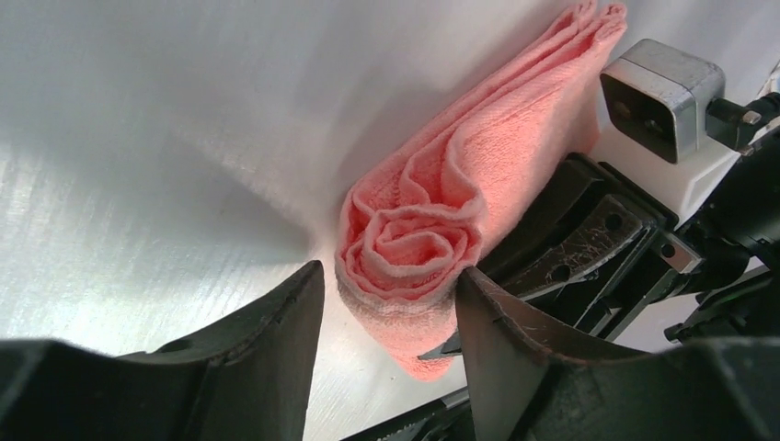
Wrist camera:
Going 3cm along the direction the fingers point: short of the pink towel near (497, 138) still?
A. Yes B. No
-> A. Yes
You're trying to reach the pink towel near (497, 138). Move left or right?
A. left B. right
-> B. right
